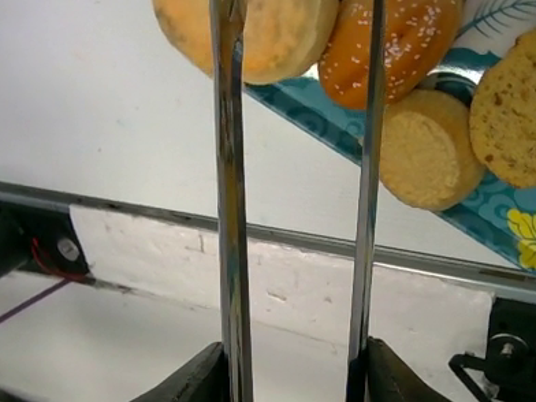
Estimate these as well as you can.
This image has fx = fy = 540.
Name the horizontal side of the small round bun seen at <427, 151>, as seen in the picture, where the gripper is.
Left
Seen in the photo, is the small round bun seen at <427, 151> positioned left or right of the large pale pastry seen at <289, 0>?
Right
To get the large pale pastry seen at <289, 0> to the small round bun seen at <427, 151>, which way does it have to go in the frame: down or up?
Down
